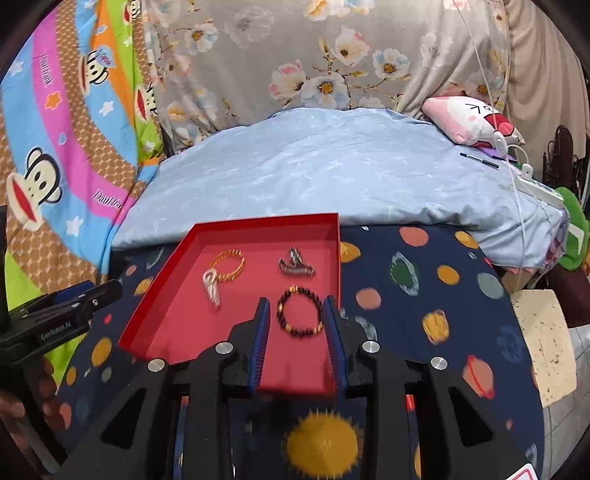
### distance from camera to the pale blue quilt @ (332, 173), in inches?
18.4in.

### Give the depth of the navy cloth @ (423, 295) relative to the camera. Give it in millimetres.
243mm.

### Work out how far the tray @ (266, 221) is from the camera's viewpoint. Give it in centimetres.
34.1cm.

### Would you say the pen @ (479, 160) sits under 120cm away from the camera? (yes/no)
Yes.

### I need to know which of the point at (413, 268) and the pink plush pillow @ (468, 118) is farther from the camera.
The pink plush pillow @ (468, 118).

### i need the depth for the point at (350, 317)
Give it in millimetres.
241mm.

